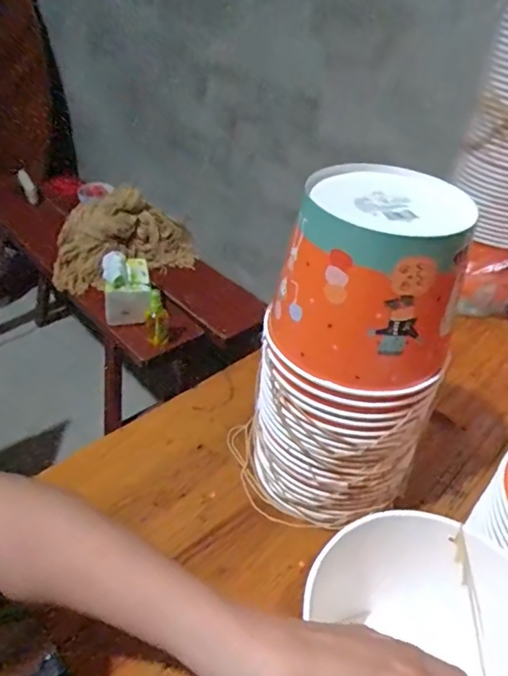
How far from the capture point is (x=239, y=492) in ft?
1.783

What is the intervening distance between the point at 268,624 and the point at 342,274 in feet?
0.759

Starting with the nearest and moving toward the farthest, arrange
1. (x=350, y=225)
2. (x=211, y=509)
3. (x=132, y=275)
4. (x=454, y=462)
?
(x=350, y=225) → (x=211, y=509) → (x=454, y=462) → (x=132, y=275)

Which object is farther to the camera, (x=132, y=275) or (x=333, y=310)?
(x=132, y=275)

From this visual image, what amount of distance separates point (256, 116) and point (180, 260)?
0.396 metres

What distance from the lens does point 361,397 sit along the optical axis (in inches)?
16.76

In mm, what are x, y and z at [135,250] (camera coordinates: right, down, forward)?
(-293, -216, 1255)

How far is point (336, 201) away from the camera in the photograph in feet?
1.284

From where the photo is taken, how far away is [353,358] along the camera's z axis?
15.99 inches

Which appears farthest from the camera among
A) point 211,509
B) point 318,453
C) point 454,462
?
point 454,462

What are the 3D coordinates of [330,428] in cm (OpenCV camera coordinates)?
(6.7, 8.0, 44.7)

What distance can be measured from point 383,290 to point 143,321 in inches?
28.95

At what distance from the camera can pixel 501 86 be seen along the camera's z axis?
0.671 meters

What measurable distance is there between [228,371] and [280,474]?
0.206 m

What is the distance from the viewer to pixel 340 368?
0.413 m

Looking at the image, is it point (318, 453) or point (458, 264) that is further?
point (318, 453)

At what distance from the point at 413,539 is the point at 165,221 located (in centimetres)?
105.9

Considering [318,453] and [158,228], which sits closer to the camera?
[318,453]

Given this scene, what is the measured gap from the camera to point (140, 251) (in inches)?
49.73

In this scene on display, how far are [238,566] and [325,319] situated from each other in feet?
0.827

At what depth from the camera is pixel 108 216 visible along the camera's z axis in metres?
1.204

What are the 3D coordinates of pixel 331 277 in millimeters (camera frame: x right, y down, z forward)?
(57, -45, 378)

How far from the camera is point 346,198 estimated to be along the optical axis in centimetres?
40.0
